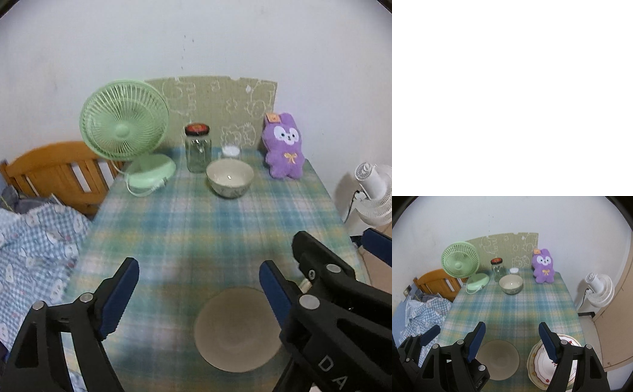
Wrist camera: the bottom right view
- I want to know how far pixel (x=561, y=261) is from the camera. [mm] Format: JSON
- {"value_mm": 566}
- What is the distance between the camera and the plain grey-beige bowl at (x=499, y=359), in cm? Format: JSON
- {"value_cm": 24.2}
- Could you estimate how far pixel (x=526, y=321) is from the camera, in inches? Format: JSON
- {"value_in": 15.1}
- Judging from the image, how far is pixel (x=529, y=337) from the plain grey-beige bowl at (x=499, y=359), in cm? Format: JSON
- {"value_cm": 14.8}
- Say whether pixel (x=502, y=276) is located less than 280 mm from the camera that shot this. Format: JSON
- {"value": false}
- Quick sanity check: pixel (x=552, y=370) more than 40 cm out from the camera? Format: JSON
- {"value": false}
